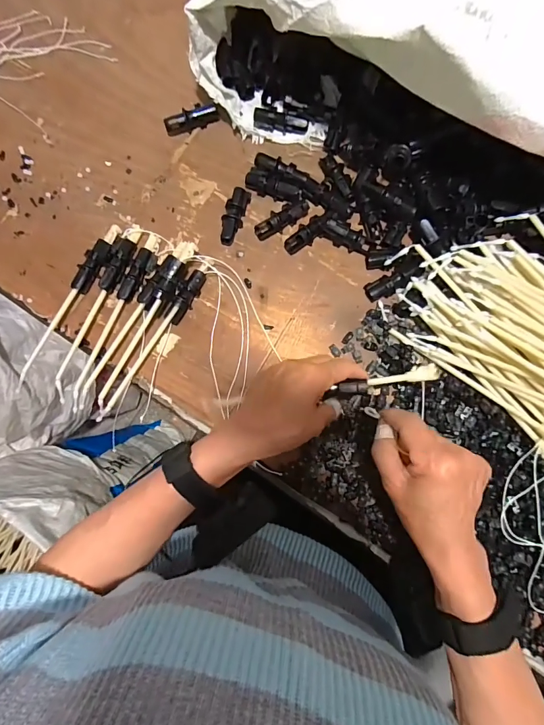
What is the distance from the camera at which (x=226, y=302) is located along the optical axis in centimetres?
44.5

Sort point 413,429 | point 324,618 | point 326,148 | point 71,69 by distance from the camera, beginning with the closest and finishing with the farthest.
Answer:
point 324,618 < point 413,429 < point 326,148 < point 71,69

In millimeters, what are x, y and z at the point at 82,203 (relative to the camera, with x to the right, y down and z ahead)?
(-237, -199, 476)

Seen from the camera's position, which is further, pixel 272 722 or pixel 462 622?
pixel 462 622

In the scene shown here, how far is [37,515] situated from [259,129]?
0.613m

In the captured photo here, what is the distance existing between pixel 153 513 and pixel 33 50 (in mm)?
619

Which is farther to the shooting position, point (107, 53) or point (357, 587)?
point (107, 53)

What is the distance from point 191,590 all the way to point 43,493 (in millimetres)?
478

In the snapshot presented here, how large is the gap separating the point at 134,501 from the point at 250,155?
41.2 cm

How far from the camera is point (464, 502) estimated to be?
278mm

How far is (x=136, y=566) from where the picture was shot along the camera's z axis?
0.302m

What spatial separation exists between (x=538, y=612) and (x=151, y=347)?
0.478m

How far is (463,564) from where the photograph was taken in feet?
0.902

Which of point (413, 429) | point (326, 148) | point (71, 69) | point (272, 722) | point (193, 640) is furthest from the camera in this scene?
point (71, 69)

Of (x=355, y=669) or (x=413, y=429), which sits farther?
(x=413, y=429)

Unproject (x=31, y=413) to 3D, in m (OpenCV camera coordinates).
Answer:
(-0.422, 0.089, 0.666)

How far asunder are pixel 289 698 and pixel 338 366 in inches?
8.61

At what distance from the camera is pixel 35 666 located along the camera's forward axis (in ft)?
0.622

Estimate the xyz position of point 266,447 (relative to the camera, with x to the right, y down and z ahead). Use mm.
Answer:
(-4, 66, 296)

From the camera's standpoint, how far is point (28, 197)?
0.479 metres

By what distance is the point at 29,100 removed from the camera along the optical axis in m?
0.501

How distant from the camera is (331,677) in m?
0.208

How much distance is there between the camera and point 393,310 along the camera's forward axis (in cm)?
42.9
